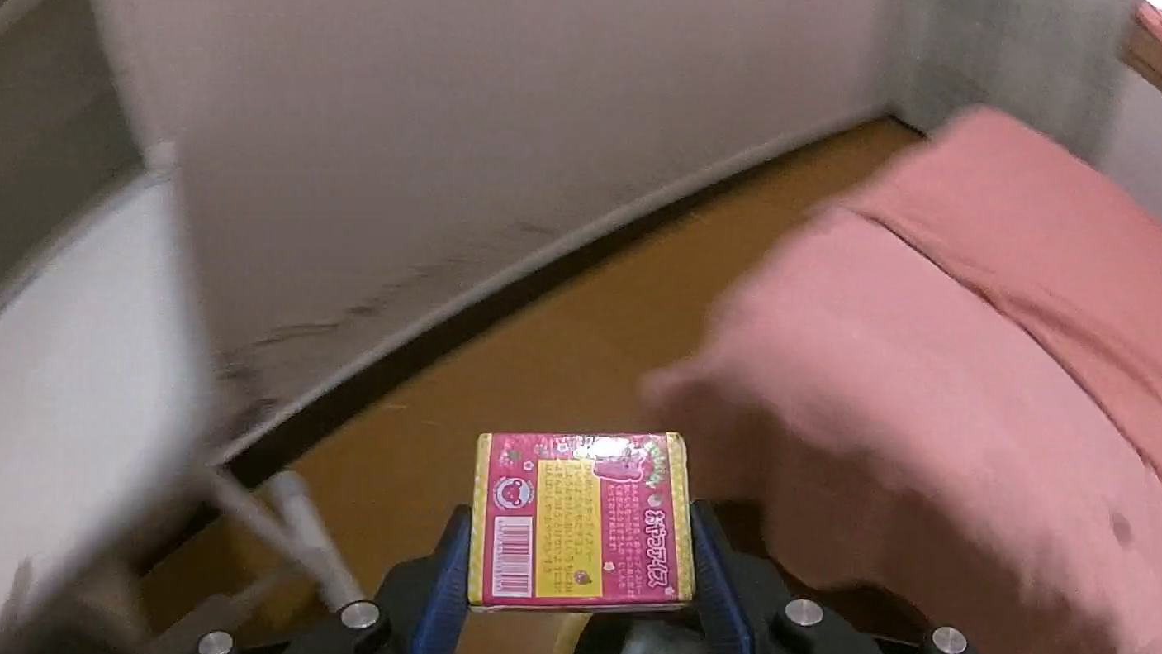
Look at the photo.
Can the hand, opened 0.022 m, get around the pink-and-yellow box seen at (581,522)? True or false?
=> false
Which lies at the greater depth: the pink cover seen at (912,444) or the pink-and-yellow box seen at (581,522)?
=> The pink cover is the farther one.
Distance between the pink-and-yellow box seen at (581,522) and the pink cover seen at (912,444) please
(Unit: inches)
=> I get 14.7 in.
